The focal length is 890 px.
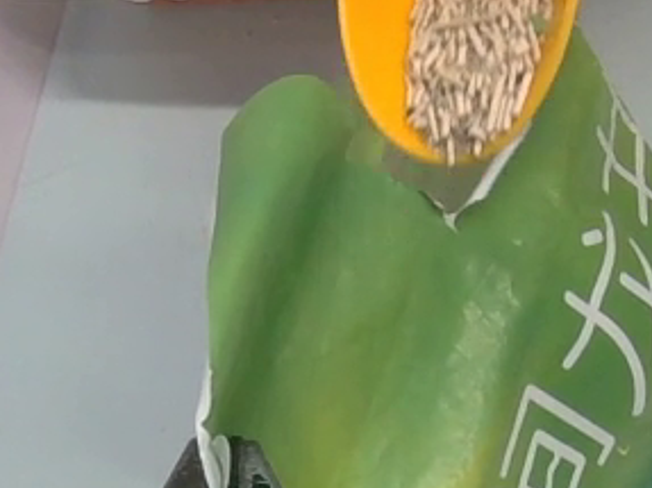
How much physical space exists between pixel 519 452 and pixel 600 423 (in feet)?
0.10

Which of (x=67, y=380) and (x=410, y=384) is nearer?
(x=410, y=384)

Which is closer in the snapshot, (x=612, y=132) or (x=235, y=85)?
(x=612, y=132)

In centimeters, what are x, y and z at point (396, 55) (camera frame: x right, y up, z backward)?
(1.7, 4.7, -22.9)

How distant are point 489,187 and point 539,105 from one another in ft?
0.08

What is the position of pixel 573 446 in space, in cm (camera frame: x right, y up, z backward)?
(5.8, -4.8, -21.4)

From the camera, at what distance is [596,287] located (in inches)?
8.64

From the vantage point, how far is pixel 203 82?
0.57 meters

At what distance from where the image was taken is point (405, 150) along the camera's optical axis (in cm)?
20.7

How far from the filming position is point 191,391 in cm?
51.3

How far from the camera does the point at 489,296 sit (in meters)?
0.20

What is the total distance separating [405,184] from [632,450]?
0.303 feet

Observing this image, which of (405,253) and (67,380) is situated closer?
(405,253)

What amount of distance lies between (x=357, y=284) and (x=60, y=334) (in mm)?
444

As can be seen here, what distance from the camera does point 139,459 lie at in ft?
1.71

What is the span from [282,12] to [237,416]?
0.44 meters

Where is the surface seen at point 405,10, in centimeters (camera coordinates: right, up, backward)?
(2.0, 5.9, -23.5)

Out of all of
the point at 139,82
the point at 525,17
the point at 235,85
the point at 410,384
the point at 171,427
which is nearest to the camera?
the point at 410,384

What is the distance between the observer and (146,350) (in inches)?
21.28

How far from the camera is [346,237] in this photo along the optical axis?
18.7cm

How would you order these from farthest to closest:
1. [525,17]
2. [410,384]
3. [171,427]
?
[171,427], [525,17], [410,384]

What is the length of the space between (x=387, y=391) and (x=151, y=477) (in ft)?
1.18

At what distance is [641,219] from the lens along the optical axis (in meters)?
0.23
